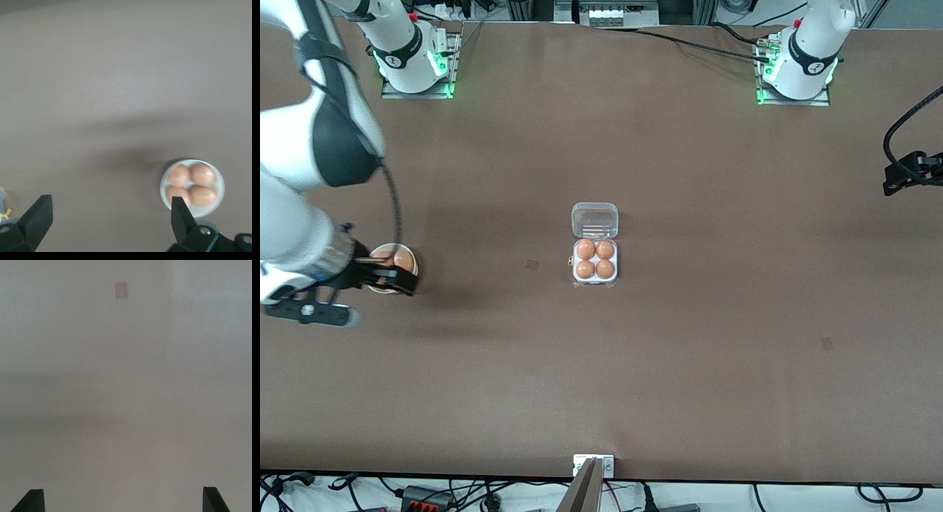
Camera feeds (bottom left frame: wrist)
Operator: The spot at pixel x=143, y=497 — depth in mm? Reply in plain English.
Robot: In camera coordinates, the spot at pixel x=143, y=497 has a depth of 601 mm.
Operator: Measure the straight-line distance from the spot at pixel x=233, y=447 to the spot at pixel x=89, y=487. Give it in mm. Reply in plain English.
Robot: The Euclidean distance from the spot at pixel x=233, y=447 to the spot at pixel x=89, y=487 measures 331 mm.
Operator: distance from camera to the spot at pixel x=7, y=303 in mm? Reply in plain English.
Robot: The distance between the lens and the spot at pixel x=7, y=303 is 531 mm.
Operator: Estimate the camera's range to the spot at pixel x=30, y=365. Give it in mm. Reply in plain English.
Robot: In camera coordinates, the spot at pixel x=30, y=365 has a depth of 553 mm.
